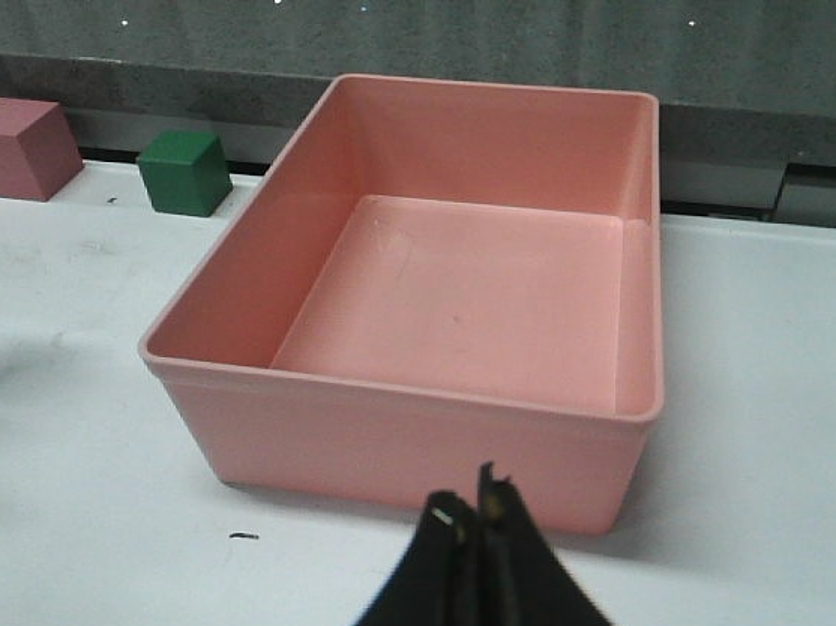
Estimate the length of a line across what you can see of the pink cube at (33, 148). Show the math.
Actual size ≈ 8.0 cm
Edge pixels: (33, 101), (33, 198)
Apparent size = 198 - 101 = 97 px
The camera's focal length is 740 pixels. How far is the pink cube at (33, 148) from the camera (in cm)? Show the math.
Distance from the camera = focal length * actual size / apparent size = 740 * 8.0 / 97 = 61.0 cm
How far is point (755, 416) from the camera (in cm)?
44.5
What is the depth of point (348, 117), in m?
0.57
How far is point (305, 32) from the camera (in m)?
0.64
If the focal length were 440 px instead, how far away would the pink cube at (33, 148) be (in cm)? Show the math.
Distance from the camera = focal length * actual size / apparent size = 440 * 8.0 / 97 = 36.3 cm
